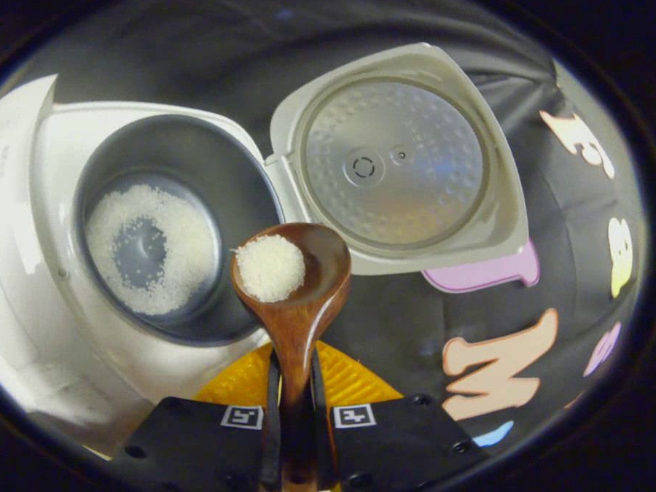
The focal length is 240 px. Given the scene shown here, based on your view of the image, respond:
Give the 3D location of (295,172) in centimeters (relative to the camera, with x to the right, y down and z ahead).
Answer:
(-3.6, -9.8, 26.0)

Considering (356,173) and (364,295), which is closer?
(356,173)

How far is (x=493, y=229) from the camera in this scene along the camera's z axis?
185 millimetres

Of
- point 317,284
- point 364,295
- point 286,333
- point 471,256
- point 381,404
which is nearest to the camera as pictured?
point 381,404

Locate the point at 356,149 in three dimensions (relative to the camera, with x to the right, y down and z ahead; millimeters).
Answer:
(33, -114, 224)

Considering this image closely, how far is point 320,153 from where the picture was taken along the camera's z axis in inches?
9.50

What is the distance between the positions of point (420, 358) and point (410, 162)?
1.598ft

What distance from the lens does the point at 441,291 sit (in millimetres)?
479

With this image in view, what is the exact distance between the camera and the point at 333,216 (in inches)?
10.35

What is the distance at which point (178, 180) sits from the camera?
22.0 cm

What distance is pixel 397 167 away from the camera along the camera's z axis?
0.703ft

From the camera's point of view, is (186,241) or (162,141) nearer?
(162,141)

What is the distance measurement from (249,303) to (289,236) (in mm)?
69

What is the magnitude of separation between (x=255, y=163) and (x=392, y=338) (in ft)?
1.65

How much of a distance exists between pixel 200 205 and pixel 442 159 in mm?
274

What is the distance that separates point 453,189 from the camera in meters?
0.20

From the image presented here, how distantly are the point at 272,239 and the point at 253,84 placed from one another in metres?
0.50

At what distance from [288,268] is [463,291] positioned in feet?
1.50

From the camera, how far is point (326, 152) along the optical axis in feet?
0.78

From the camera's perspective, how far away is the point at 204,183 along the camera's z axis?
9.29 inches

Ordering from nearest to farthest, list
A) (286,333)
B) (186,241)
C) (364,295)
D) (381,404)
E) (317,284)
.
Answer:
(381,404) → (286,333) → (317,284) → (186,241) → (364,295)

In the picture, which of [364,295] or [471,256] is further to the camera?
[364,295]

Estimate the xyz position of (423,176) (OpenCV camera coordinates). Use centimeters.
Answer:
(9.5, -7.6, 20.6)
